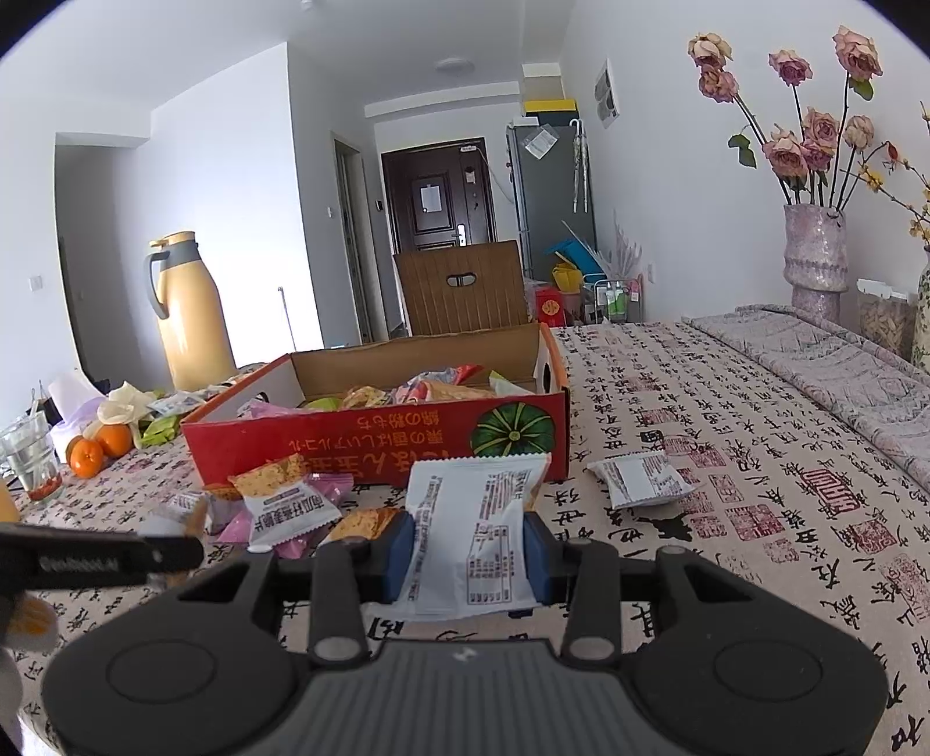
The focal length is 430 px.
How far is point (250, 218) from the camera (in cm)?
253.9
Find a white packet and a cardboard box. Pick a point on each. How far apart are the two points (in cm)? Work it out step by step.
White packet: pixel (466, 507), depth ≈ 14.5 cm
Cardboard box: pixel (457, 289), depth ≈ 130.0 cm
Offset across the image ≈ 43.5 cm
Depth offset = 130.0 − 14.5 = 115.5 cm
Straight-line distance = √(offset across the image² + depth offset²) = √(43.5² + 115.5²) = 123.4 cm
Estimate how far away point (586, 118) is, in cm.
238.6
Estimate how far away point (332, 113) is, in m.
2.970
